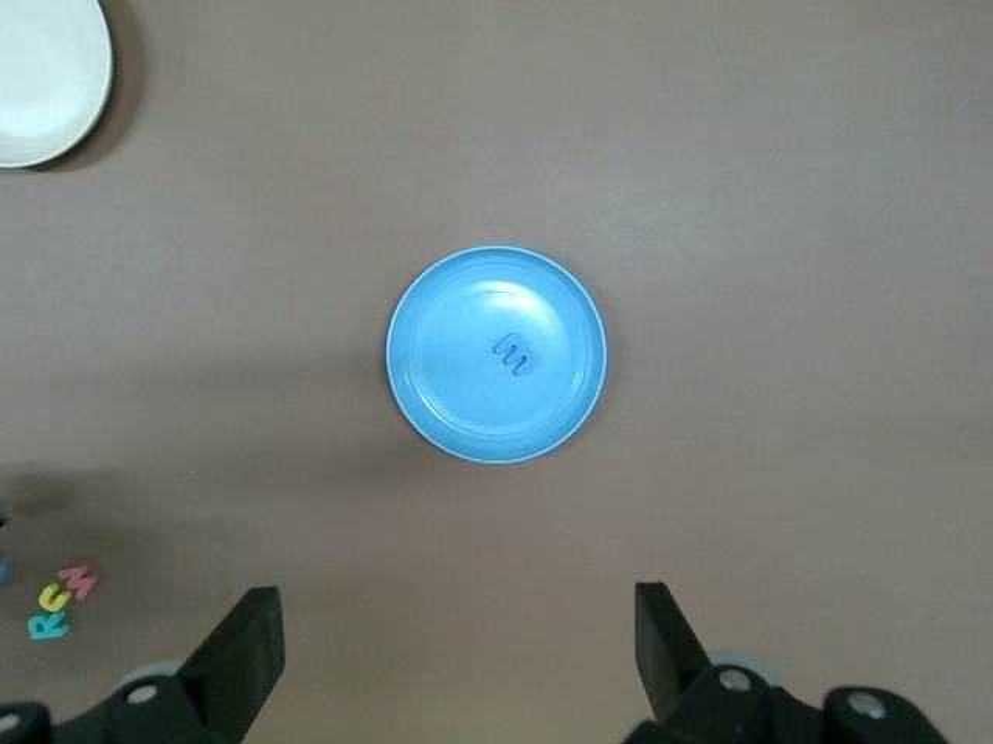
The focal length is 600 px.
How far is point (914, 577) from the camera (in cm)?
58.6
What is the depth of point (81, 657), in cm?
62.6
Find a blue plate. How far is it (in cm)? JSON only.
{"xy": [452, 389], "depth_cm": 56.3}
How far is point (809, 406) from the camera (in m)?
0.564
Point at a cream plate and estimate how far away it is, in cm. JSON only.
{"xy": [47, 70], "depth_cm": 53.2}
